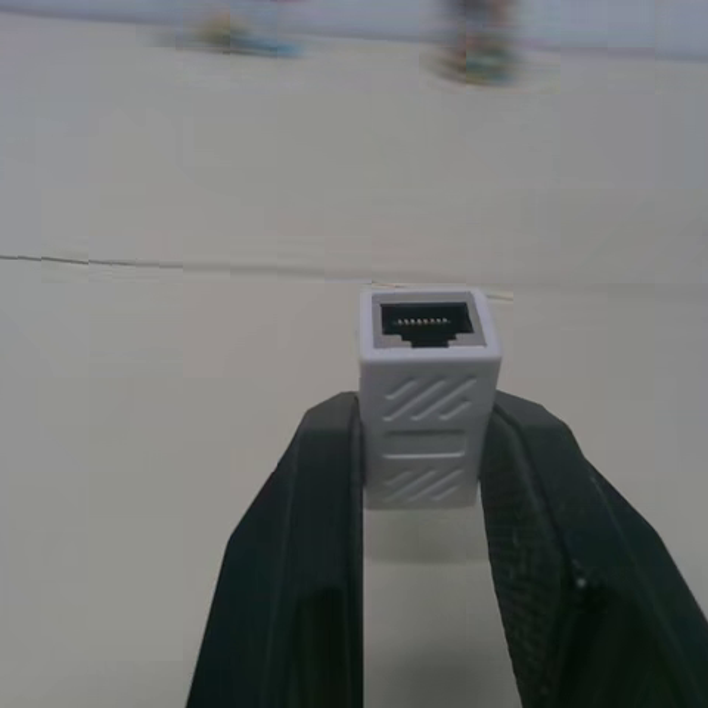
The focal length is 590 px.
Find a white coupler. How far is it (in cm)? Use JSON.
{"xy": [428, 387], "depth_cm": 8.2}
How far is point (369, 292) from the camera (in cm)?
8.7
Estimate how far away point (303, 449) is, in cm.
7.5
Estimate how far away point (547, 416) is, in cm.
8.3
